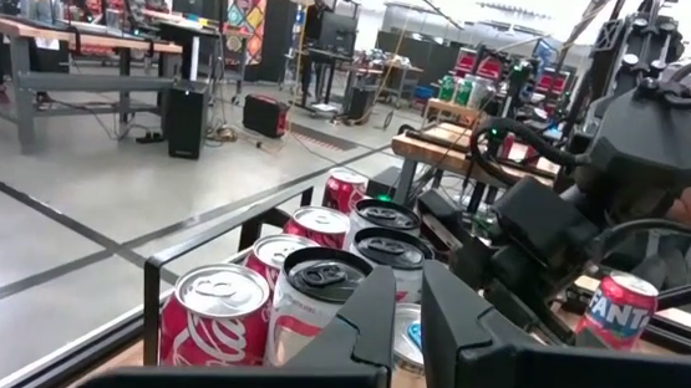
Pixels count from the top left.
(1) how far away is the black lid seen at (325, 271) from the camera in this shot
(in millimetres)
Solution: Around 223 millimetres
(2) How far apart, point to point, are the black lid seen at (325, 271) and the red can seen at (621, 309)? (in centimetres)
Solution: Around 44.7 centimetres
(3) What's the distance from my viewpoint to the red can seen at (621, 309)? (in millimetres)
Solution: Around 494 millimetres
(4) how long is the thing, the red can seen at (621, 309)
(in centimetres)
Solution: Around 9.2 centimetres
